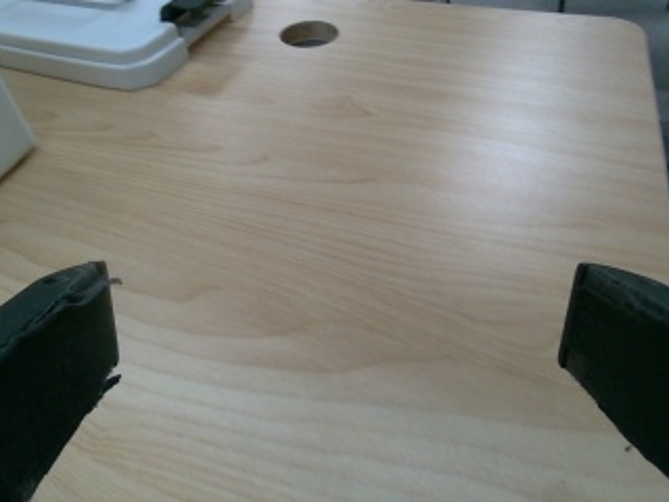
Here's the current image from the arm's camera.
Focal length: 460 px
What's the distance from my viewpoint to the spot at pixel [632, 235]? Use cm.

23.1 centimetres.

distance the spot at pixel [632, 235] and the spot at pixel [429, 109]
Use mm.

138 millimetres.

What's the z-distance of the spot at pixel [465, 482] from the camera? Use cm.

15.8 centimetres.

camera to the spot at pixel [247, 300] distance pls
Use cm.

20.6 centimetres.

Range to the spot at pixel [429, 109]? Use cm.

30.2 centimetres.

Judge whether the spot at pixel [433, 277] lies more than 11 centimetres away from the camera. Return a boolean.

True

